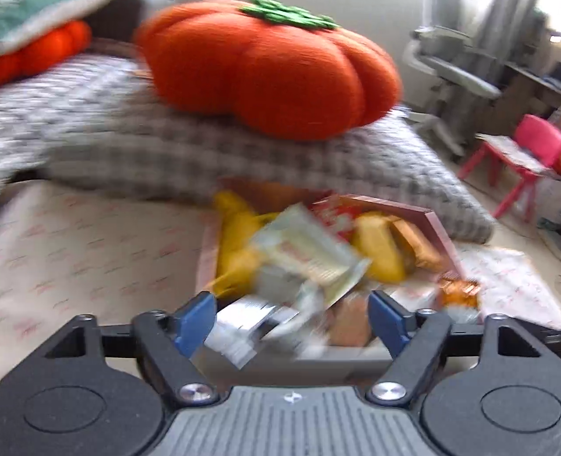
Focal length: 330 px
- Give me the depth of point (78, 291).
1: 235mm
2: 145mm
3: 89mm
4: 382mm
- 1
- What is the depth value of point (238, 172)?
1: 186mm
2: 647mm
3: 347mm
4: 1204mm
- 3
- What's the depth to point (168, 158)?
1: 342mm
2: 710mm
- 1
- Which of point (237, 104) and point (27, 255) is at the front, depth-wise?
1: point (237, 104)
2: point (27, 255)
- 2
